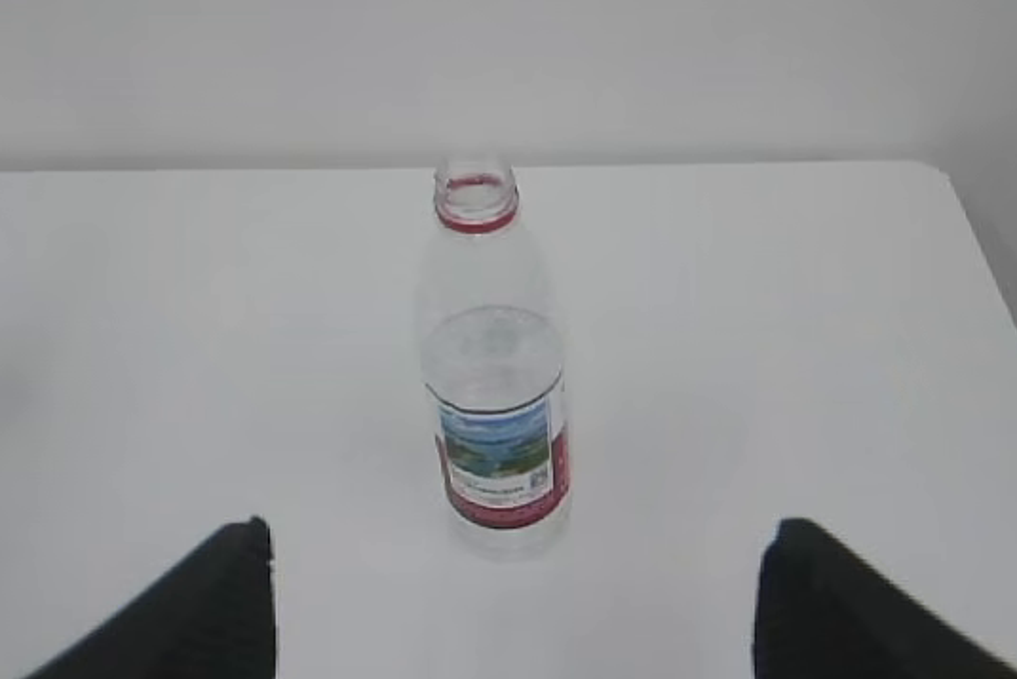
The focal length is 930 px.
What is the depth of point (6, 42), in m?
0.661
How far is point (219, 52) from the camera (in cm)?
65.8
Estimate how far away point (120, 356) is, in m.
0.572
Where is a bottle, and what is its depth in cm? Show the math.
Location: (489, 339)
Opposite edges: (421, 363), (564, 346)
Size in the image = √((564 − 421)² + (363 − 346)²) = 144 px
True size ≈ 6.0 cm
Distance = focal length × true size / size in the image = 930 × 6.0 / 144 = 38.8 cm
